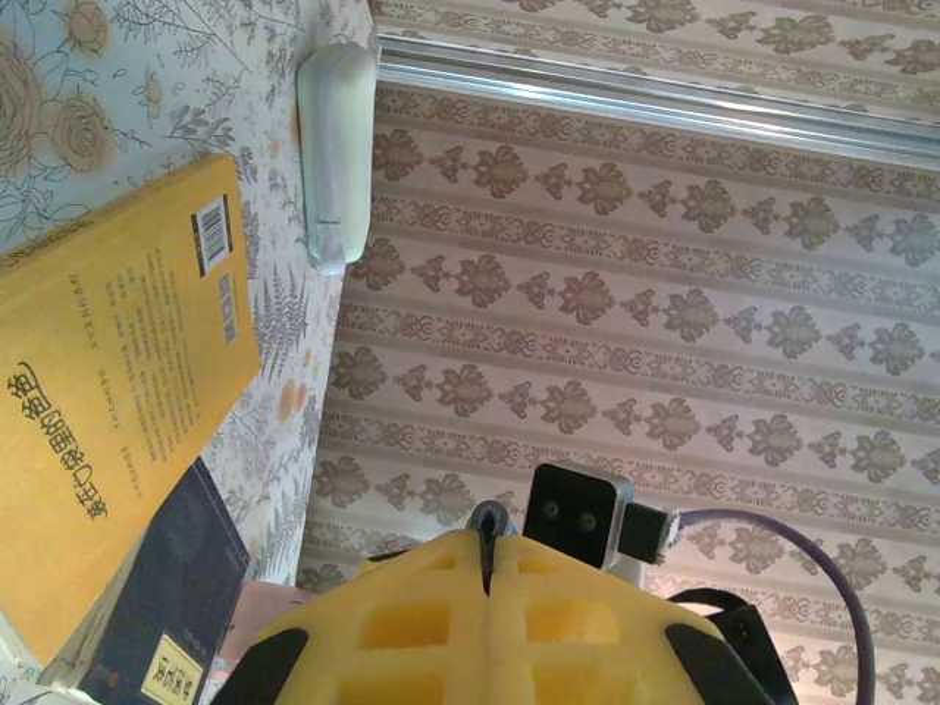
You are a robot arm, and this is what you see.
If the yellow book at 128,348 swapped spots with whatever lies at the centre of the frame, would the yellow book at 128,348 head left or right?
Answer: Right
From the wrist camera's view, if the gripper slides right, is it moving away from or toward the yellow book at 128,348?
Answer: Away from
